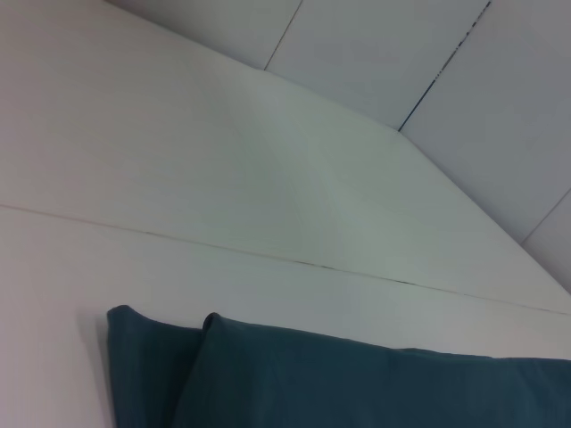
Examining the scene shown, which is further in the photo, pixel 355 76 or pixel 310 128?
pixel 355 76

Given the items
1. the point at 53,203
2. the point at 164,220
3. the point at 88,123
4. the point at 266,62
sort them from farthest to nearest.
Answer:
the point at 266,62 > the point at 88,123 > the point at 164,220 > the point at 53,203

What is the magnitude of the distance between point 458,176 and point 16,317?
99.6 centimetres

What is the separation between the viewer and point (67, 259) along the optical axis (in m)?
0.333

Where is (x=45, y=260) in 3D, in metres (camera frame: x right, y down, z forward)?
(-0.137, 0.025, 0.322)

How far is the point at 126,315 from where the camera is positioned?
29.8 centimetres

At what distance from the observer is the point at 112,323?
0.972 ft

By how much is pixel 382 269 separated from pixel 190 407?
34.2 cm

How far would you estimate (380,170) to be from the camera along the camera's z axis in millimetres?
885

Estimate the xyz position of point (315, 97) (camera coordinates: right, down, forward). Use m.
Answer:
(0.069, -0.234, 1.059)

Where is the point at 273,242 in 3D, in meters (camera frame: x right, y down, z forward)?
(-0.006, 0.022, 0.491)

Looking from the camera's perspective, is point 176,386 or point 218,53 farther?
point 218,53

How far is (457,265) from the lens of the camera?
0.708m

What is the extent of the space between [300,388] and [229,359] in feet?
0.169

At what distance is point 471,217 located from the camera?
0.964 m

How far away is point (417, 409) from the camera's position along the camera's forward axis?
395 mm

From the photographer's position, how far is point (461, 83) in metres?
1.147

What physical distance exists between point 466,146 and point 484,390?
0.745 meters

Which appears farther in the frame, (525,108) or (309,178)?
(525,108)

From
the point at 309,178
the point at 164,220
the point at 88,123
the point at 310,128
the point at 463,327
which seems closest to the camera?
the point at 164,220

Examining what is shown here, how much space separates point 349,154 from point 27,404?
0.686 metres

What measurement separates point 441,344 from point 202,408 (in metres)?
0.303

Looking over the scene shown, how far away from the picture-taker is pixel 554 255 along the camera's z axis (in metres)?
0.957
